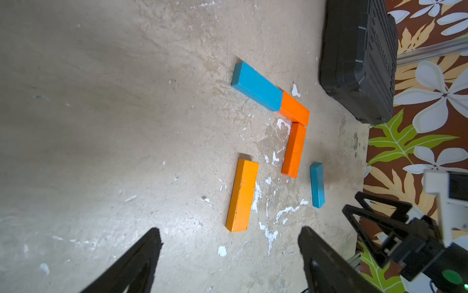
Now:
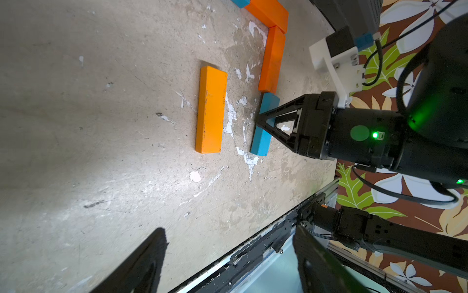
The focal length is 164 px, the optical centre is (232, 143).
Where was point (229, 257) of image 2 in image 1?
out of view
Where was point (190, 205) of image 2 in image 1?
[214, 279]
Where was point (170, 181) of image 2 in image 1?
[202, 255]
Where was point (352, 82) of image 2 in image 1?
moved
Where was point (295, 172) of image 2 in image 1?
hidden
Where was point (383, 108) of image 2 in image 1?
[406, 182]
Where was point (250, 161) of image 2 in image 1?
[270, 235]
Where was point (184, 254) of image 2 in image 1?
out of view
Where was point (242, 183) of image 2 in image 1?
[261, 258]
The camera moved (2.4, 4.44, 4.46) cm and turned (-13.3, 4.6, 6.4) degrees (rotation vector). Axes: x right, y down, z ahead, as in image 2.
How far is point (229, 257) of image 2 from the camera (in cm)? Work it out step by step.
In image 1: out of view, so can't triangulate
Depth ~ 26.0 cm
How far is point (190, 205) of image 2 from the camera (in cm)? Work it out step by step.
In image 1: (214, 279)
Lens distortion: small, but non-square pixels can throw off triangulation
Depth ~ 19.7 cm
